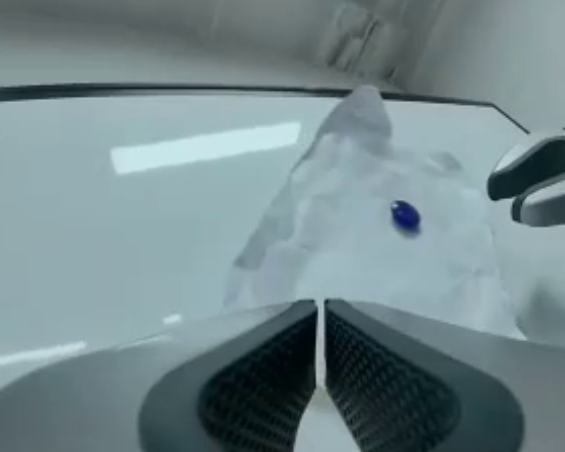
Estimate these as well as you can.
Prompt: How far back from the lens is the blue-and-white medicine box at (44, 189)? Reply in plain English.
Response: This photo doesn't show any blue-and-white medicine box.

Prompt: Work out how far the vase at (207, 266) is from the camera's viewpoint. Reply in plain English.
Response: I don't see the vase anywhere in the frame.

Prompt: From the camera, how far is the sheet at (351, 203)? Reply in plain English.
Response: From where the picture was taken, the sheet at (351, 203) is about 23.4 centimetres away.

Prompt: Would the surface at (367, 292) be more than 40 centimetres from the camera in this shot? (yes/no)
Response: no

